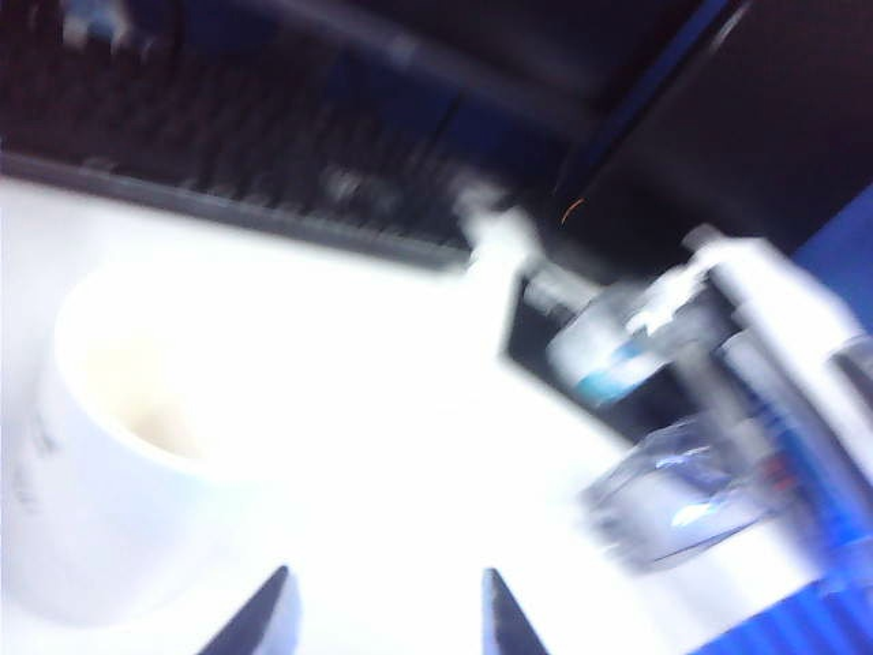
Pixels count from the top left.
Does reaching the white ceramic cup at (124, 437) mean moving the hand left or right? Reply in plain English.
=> With respect to the fingers, the white ceramic cup at (124, 437) is located on the left.
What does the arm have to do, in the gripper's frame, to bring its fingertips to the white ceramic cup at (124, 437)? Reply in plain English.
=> The TCP reaches the white ceramic cup at (124, 437) after a tool-frame translation of 0.075 m left, 0.024 m down and 0.062 m forward.
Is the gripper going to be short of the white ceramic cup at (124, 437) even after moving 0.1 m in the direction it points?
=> Nope.
